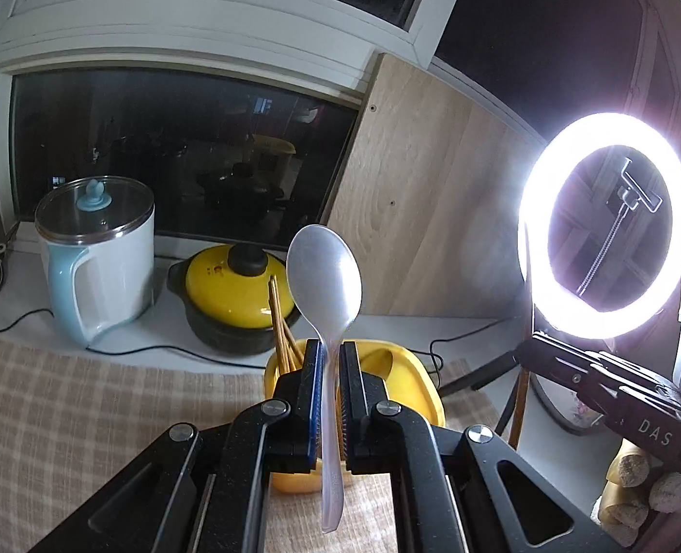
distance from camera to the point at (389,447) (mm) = 68
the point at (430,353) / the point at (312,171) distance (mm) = 377
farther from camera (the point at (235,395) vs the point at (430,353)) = point at (430,353)
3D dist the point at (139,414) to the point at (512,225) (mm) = 697
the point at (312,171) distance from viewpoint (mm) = 474
